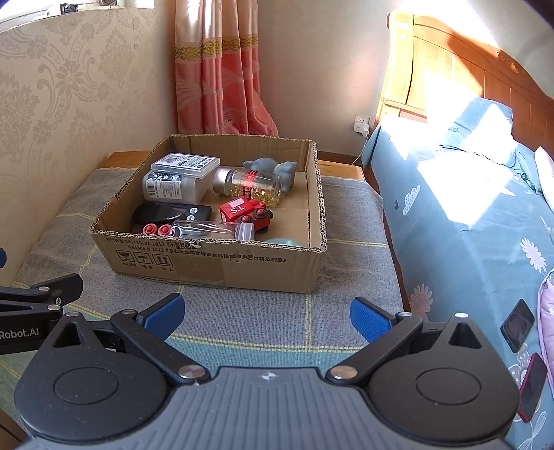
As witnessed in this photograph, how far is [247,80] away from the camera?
960 millimetres

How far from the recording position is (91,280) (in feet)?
0.922

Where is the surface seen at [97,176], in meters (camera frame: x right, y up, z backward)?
(-0.347, 0.125, -0.432)

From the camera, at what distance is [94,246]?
0.319 metres

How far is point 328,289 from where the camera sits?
29.5cm

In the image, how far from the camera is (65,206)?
373 mm

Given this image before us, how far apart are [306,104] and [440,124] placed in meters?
0.741

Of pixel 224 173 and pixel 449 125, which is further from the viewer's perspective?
pixel 449 125

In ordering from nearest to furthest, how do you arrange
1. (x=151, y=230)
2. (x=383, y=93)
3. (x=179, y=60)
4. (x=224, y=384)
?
1. (x=224, y=384)
2. (x=151, y=230)
3. (x=179, y=60)
4. (x=383, y=93)

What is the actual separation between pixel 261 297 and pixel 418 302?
0.640 metres

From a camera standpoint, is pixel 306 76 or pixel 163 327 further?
pixel 306 76

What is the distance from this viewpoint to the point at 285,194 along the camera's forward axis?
390 millimetres

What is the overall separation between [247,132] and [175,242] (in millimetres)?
1014

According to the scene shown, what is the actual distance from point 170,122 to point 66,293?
2.851 feet

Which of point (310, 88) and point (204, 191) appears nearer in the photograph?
point (204, 191)

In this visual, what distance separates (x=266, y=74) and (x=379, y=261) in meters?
1.254

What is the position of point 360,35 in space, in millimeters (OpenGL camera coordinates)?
(482, 1055, -976)

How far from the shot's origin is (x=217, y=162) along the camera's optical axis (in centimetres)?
36.1

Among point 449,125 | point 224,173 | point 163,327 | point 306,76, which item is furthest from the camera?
point 306,76

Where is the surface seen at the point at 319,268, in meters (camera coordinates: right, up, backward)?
(0.051, -0.031, -0.250)

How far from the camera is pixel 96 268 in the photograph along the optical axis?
0.292 meters

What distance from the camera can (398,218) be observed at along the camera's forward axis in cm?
91.4

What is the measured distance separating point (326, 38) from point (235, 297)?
136.4 cm
